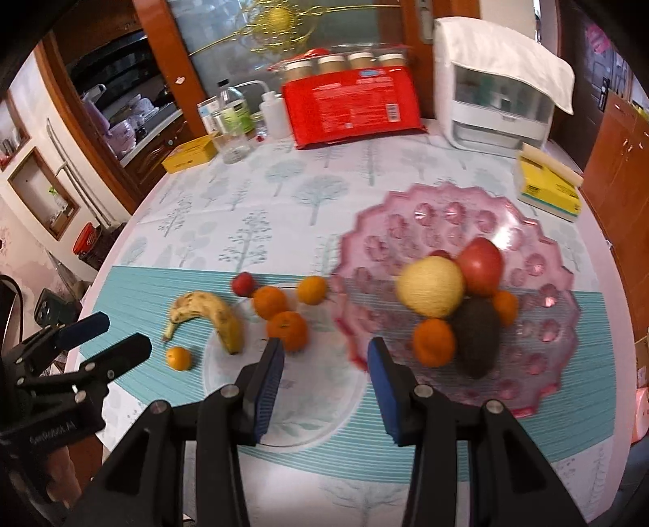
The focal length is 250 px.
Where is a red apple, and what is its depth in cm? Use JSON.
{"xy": [481, 261], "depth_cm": 21.3}
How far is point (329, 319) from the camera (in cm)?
28.2
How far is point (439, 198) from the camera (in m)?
0.28
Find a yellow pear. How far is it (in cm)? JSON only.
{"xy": [430, 288], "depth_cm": 20.4}
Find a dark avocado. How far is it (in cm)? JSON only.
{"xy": [477, 337], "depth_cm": 18.5}
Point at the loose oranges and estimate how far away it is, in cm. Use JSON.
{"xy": [287, 330], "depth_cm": 24.5}
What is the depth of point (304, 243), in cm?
34.9
